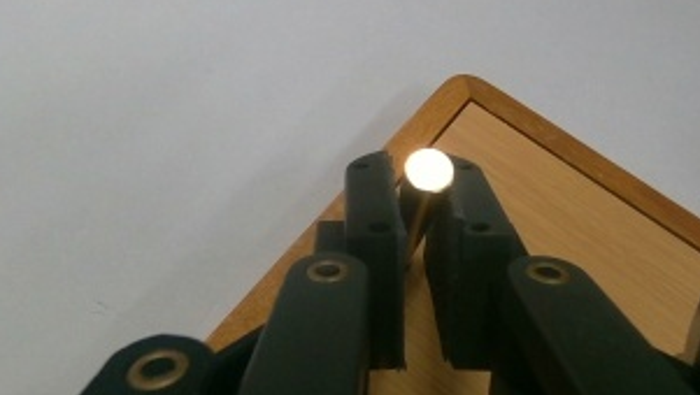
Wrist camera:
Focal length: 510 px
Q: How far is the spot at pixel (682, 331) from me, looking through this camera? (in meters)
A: 0.104
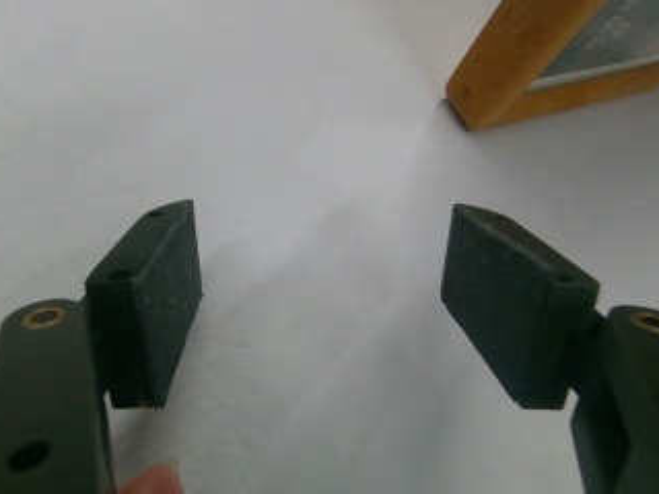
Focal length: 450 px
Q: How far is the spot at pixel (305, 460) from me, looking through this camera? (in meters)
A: 0.102
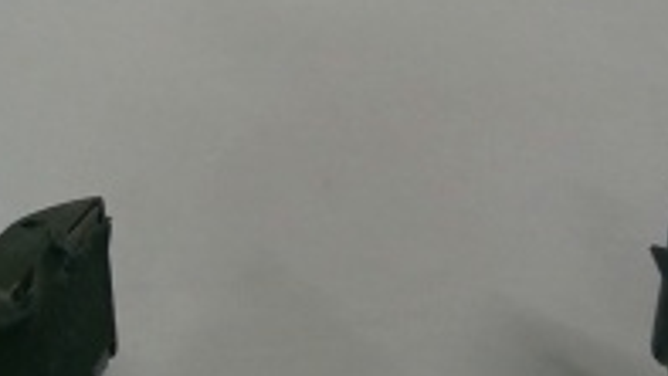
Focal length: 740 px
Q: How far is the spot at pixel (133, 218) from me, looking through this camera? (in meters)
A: 0.128
